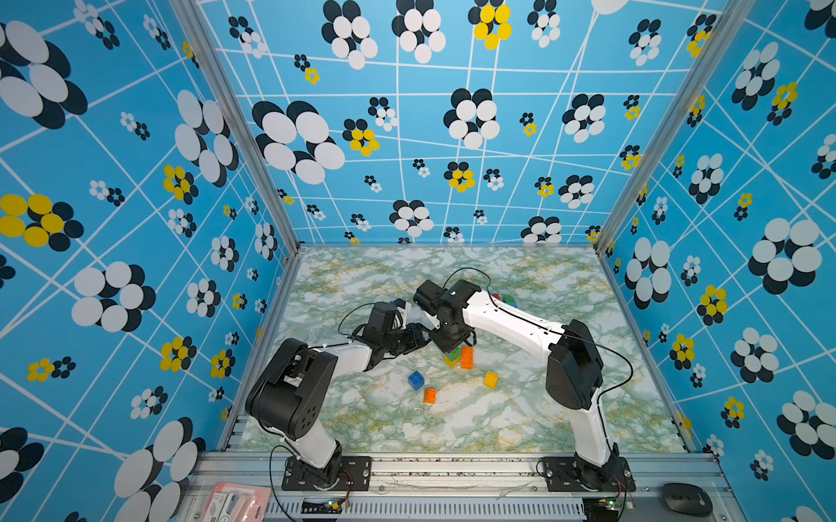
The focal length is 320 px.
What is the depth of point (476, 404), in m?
0.860
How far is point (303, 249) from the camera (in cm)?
124.3
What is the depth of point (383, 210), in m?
1.158
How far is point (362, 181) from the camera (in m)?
1.061
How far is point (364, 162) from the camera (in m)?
1.017
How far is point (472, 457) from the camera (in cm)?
78.5
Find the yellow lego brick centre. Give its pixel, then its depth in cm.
(491, 379), 88.4 cm
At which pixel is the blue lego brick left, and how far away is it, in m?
(416, 380), 0.860 m
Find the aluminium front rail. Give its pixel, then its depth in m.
(495, 486), 0.739 m
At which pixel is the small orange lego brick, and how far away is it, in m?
(430, 395), 0.849 m
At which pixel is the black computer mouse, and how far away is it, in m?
(682, 498), 0.701 m
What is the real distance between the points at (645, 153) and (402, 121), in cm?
73.5
